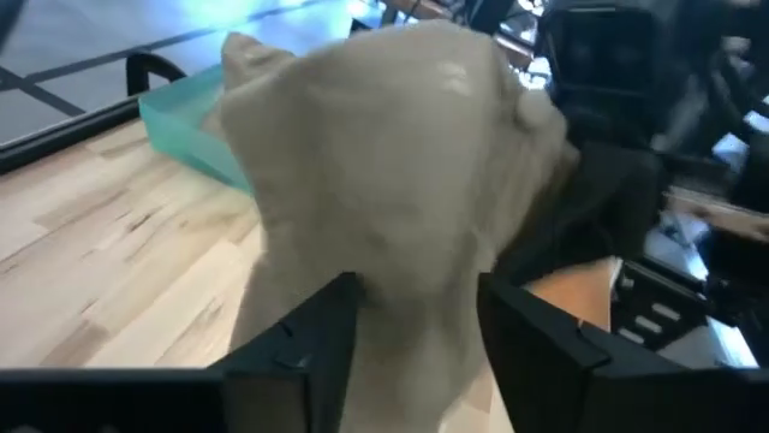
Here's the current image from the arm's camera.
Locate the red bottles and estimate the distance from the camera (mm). I'd need a view that shows the red bottles, and this one doesn't.
